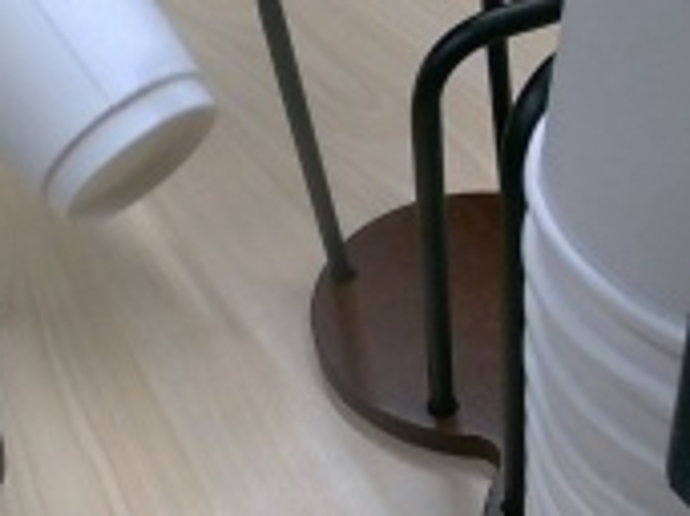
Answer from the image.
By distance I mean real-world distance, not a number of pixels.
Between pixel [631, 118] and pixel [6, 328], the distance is 26.8 cm.
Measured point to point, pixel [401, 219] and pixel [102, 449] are 12.9 cm apart.
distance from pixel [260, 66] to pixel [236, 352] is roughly 19.3 cm
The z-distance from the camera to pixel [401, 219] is 31.4 cm.
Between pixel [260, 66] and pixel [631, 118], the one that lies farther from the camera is pixel [260, 66].
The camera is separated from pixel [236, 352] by 29.3 cm.
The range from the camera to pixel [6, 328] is 31.8 cm.
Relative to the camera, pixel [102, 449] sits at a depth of 26.8 cm.
